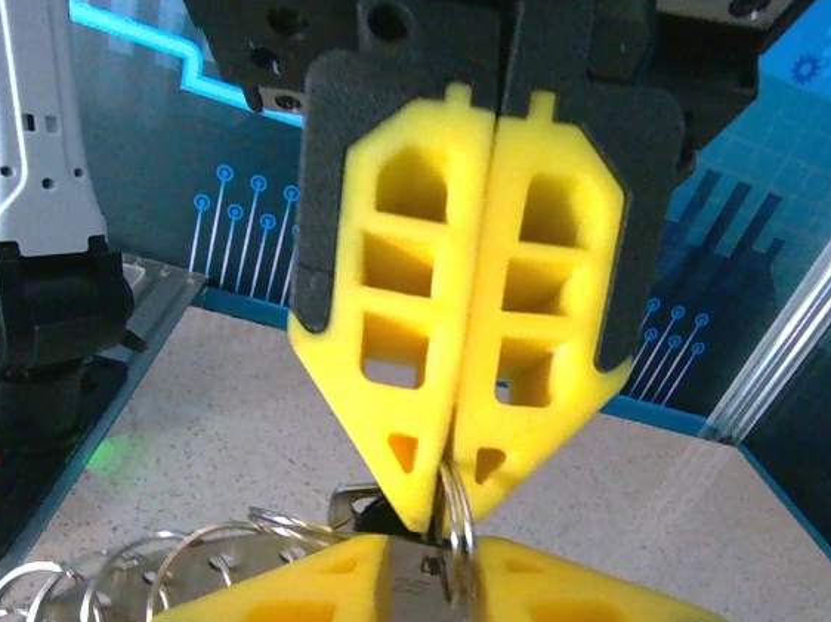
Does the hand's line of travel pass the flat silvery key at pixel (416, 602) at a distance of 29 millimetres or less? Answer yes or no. yes
